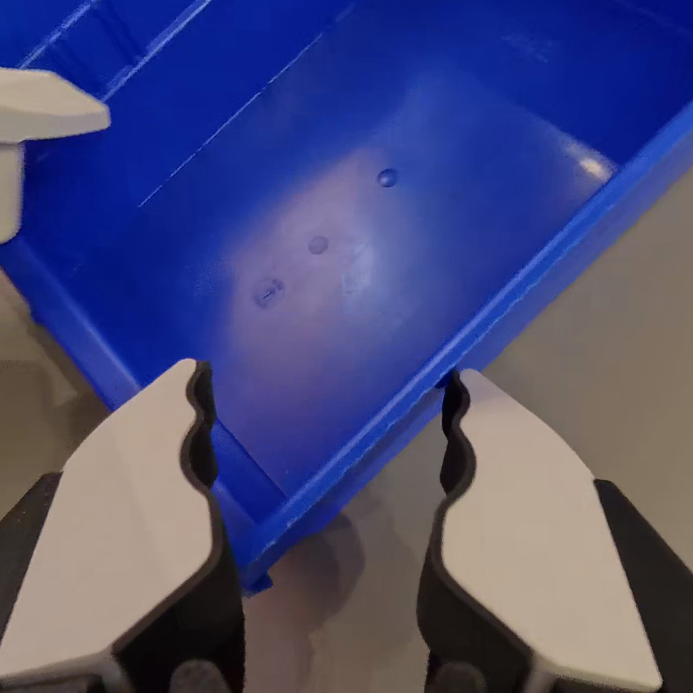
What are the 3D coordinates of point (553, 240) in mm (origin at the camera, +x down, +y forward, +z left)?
(-22, 117, -45)

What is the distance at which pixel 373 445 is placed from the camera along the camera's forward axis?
116mm

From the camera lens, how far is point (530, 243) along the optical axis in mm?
219

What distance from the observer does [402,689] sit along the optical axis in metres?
0.17

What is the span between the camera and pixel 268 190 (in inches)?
9.96

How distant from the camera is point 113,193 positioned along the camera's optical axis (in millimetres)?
250

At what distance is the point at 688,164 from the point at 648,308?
0.05m

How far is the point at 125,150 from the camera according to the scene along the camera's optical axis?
244 millimetres

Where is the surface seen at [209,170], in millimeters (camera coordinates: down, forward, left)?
(-85, 264, 70)

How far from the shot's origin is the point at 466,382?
0.12 m

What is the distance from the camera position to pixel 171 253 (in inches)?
9.84

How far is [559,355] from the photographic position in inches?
7.94

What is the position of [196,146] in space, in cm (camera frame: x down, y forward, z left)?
(-9.7, 26.7, 7.7)
